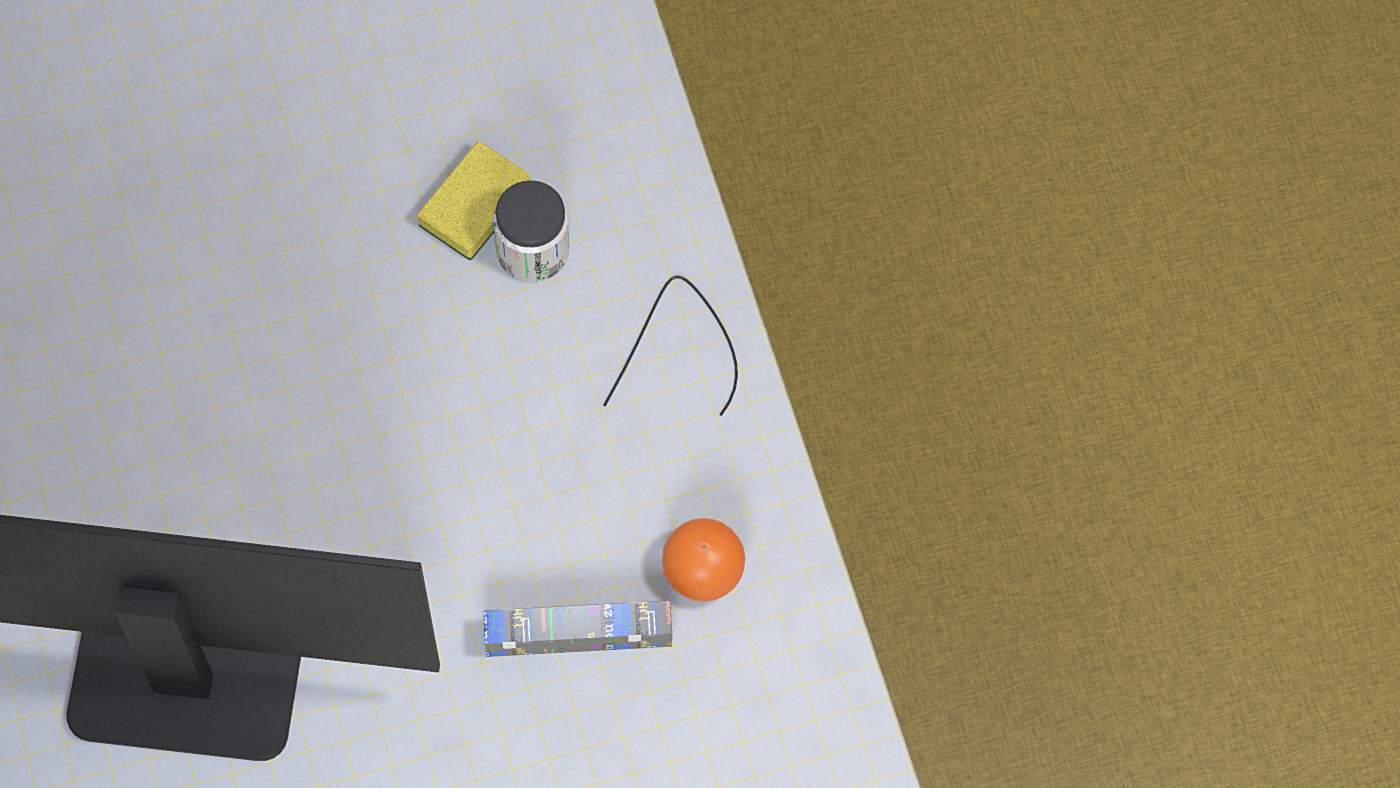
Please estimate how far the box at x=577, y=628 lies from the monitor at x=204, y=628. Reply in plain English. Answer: I get 0.37 m.
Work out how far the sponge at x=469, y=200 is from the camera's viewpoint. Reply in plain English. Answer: 3.39 m from the camera.
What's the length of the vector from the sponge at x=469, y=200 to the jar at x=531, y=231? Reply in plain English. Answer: Just about 0.12 m.
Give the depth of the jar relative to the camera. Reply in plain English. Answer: That's 3.30 m.
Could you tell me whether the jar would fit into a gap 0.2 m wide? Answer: yes
